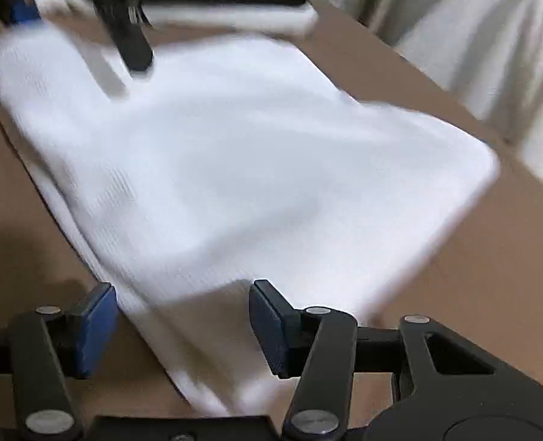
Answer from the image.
Between the surface at (x=27, y=323) and the surface at (x=530, y=64), the one more in the foreground is the surface at (x=27, y=323).
The straight-line distance between the surface at (x=511, y=132) and the surface at (x=221, y=8) is 69.8 cm.
From the lens, the surface at (x=221, y=8) is about 42.3 cm away.
As the crow flies, the surface at (x=383, y=9) to the surface at (x=530, y=64) is 56.3 cm.
Between the surface at (x=511, y=132) and the surface at (x=306, y=323), the one closer to the camera is the surface at (x=306, y=323).
From the camera's viewpoint, the farther of the surface at (x=383, y=9) and the surface at (x=326, y=381) is the surface at (x=383, y=9).
